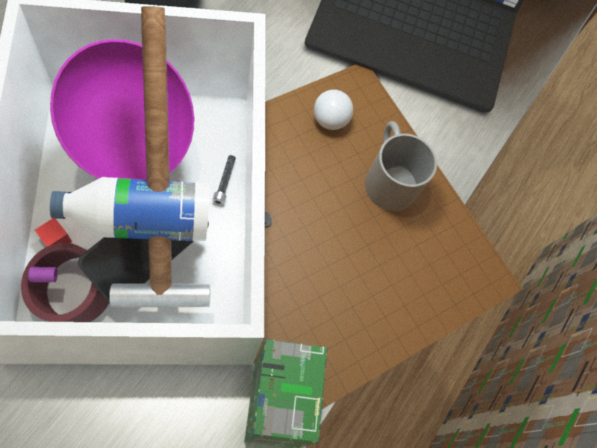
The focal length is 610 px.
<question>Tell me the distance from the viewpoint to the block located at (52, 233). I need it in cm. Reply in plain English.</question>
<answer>The z-distance from the camera to the block located at (52, 233) is 75.7 centimeters.</answer>
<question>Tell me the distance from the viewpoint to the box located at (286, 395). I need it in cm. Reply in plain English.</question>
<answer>The z-distance from the camera to the box located at (286, 395) is 59.4 centimeters.</answer>
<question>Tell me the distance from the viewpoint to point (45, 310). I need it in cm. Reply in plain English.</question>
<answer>The z-distance from the camera to point (45, 310) is 71.6 centimeters.</answer>
